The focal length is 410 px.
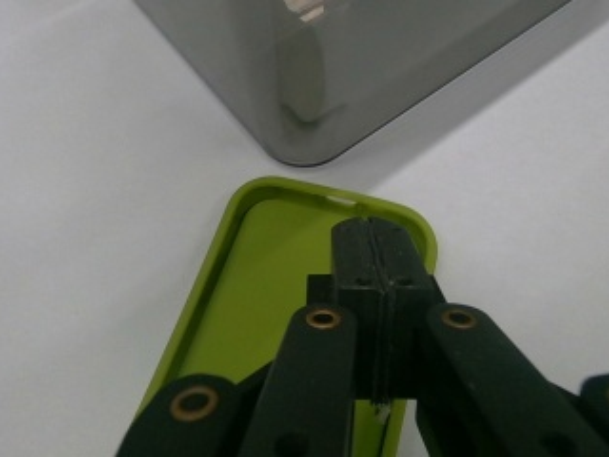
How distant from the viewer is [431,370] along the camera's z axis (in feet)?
0.23

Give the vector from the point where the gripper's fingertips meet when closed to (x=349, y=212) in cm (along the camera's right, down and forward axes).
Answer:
(0.2, -1.4, 4.3)

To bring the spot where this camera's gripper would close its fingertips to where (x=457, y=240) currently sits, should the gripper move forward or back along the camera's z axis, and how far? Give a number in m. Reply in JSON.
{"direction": "forward", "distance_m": 0.039}

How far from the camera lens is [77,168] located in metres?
0.18

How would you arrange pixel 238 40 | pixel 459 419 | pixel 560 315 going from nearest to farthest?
pixel 459 419, pixel 238 40, pixel 560 315

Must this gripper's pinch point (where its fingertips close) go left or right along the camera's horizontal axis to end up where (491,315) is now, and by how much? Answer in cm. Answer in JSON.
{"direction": "right", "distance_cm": 5.0}

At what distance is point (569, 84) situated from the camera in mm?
178

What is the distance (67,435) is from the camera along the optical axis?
0.440ft

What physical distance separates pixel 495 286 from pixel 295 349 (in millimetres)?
105

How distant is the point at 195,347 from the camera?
0.461 ft

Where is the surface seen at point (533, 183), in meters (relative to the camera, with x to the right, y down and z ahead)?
(0.091, -0.018, 0.159)

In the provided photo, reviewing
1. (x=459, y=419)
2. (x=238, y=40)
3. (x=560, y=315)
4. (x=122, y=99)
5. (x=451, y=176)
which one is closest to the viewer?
(x=459, y=419)

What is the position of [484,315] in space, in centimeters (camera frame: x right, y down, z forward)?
(3.2, 1.5, 7.2)

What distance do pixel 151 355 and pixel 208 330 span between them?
2.1 cm

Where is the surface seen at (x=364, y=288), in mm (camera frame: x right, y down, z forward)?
(11, 11, 78)

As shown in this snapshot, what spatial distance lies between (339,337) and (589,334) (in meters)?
0.12

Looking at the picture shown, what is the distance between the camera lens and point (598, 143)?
6.49 inches

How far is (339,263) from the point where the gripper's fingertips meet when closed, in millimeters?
27

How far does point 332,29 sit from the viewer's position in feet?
0.37

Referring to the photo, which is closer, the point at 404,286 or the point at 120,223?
the point at 404,286

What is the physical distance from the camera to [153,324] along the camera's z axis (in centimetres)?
14.7

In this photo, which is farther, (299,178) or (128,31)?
(128,31)

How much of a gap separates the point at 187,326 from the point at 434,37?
0.438 ft

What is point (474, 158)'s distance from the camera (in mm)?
166

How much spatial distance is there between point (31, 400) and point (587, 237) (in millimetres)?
203

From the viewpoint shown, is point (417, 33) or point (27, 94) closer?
point (417, 33)

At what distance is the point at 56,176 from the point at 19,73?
0.07 meters
